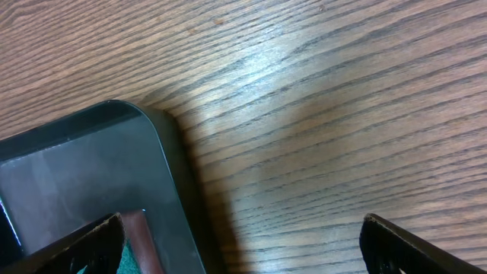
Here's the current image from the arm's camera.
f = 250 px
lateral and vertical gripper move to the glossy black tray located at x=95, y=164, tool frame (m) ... left: 0.111, down: 0.026
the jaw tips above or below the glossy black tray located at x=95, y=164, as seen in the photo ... below
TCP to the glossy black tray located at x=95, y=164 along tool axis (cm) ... 8.8
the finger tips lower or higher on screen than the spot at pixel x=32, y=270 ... higher
